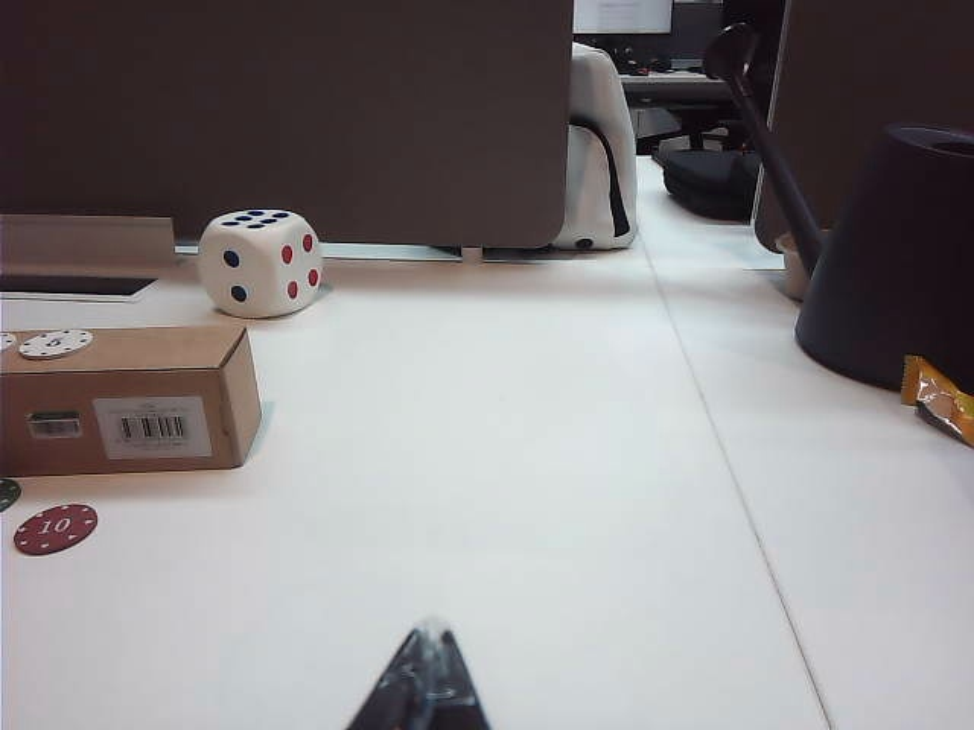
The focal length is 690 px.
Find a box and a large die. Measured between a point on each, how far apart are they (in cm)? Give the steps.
Box: at (122, 394), depth ≈ 39.0 cm
Large die: at (262, 262), depth ≈ 59.6 cm
Offset in the image plane ≈ 10.5 cm
Depth offset = 59.6 − 39.0 = 20.6 cm
Distance = √(offset in the image plane² + depth offset²) = √(10.5² + 20.6²) = 23.1 cm
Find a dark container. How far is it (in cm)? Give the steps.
Position in the image: (900, 259)
Opposite edges: (884, 136), (884, 388)
Span in the image = 388 − 136 = 252 px
Physical span ≈ 18.0 cm
Depth = focal length × physical span / span in the image = 690 × 18.0 / 252 = 49.3 cm
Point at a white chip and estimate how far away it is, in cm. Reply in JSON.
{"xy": [57, 345], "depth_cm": 40.8}
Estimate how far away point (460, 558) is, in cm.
34.4
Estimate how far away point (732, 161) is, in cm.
97.0
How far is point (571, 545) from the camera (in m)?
0.35
